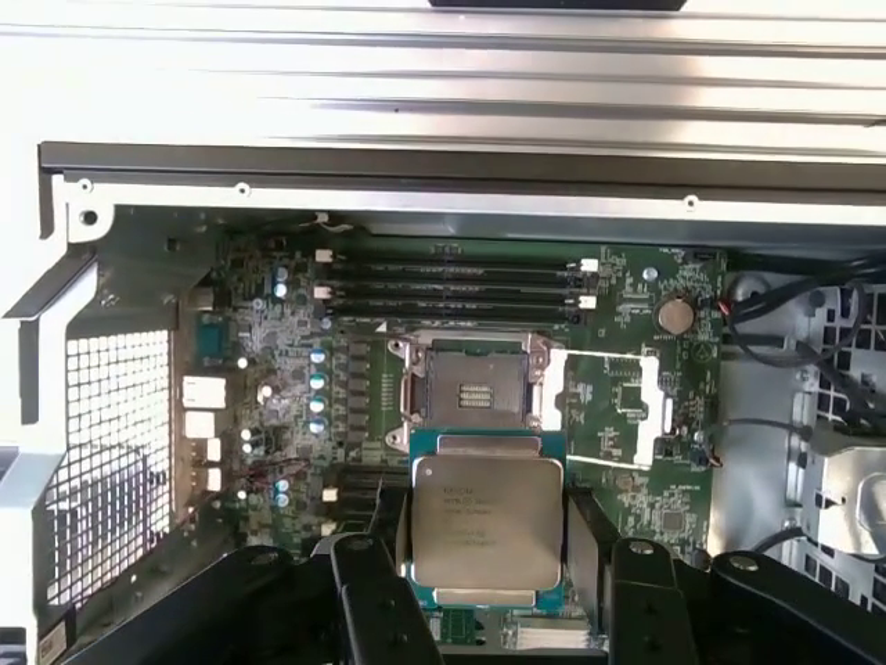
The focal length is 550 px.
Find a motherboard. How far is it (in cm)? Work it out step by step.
Pixel: (367, 340)
Opposite edges: (238, 384), (717, 408)
Apparent span = √((717 - 238)² + (408 - 384)²) = 480 px
True span ≈ 28.2 cm
Depth = focal length · true span / apparent span = 550 · 28.2 / 480 = 32.3 cm
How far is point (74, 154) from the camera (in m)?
0.167
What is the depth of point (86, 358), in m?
0.222
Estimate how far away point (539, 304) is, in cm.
31.6
